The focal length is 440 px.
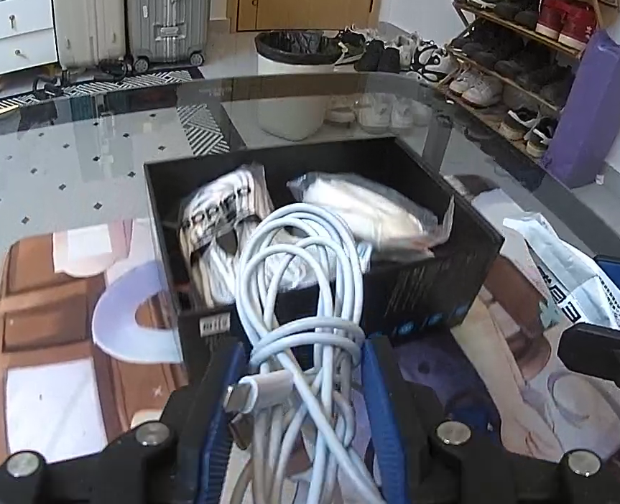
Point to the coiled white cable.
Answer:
[301, 326]

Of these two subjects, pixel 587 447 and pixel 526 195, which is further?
pixel 526 195

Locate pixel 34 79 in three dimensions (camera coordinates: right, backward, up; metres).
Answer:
(-1.173, -1.503, 0.723)

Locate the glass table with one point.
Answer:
(35, 161)

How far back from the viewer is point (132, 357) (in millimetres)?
229

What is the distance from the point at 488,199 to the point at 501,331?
0.165 m

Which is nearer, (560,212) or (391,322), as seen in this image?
(391,322)

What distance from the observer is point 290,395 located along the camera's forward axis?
10.4 cm

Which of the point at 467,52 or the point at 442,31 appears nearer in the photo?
the point at 467,52

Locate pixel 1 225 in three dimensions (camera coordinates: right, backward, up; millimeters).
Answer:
(-251, -296, 19)

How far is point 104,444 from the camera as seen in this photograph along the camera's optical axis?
18.9cm

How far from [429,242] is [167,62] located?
70.11 inches

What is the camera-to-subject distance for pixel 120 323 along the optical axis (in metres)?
0.246

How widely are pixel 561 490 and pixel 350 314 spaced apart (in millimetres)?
74

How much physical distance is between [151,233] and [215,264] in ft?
0.365

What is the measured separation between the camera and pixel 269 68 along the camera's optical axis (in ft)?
3.817

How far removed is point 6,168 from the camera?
36.1 centimetres

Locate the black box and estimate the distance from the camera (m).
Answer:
[423, 290], 0.227 m

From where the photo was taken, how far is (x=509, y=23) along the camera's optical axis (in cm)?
136.6

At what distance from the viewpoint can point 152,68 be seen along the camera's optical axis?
5.480 ft
